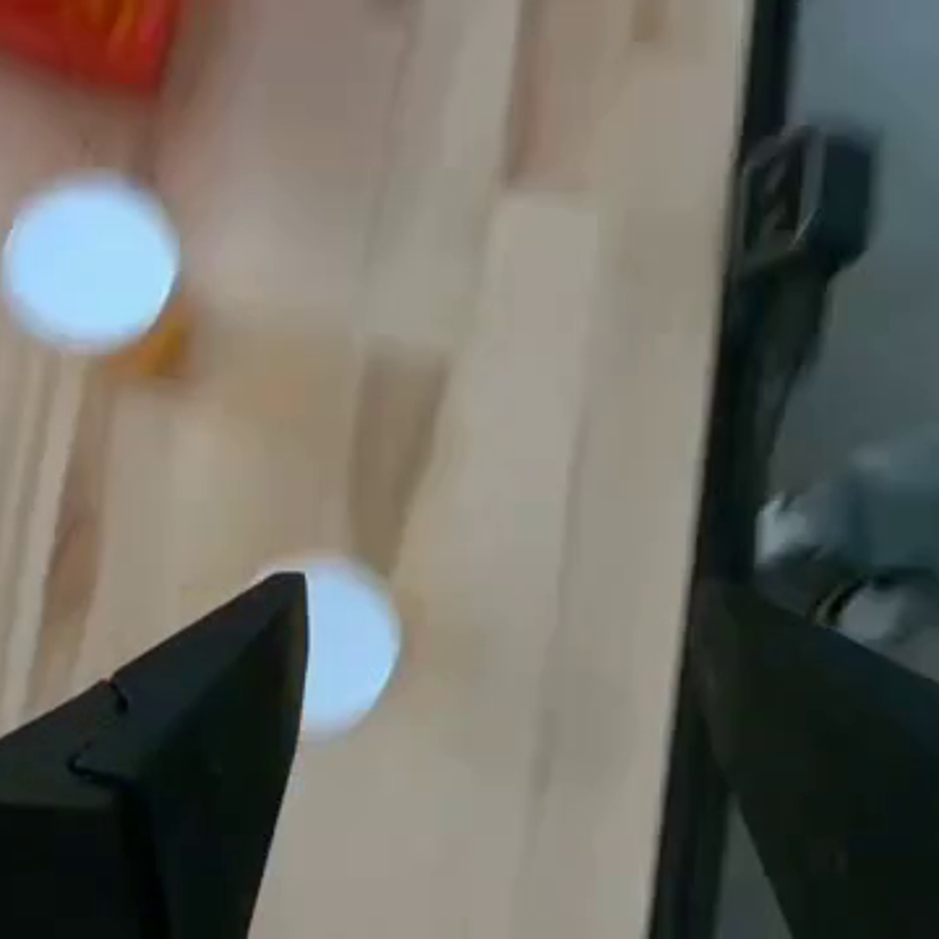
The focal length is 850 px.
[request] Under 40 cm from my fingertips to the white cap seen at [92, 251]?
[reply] yes
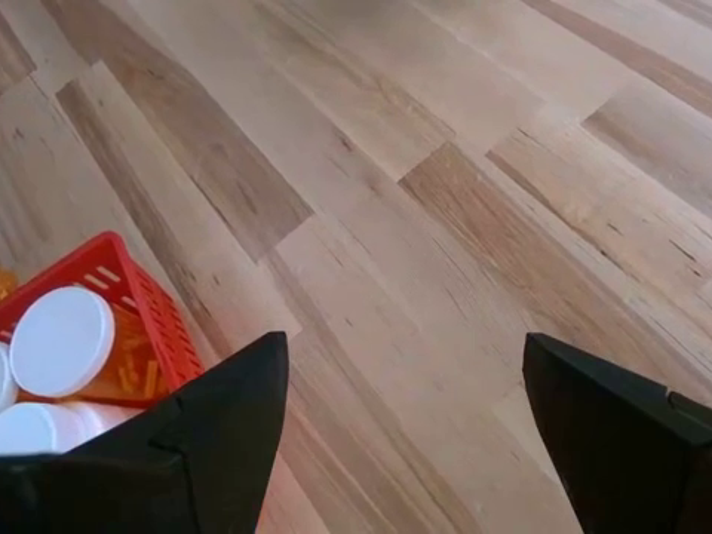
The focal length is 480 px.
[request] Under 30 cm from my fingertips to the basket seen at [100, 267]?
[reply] yes
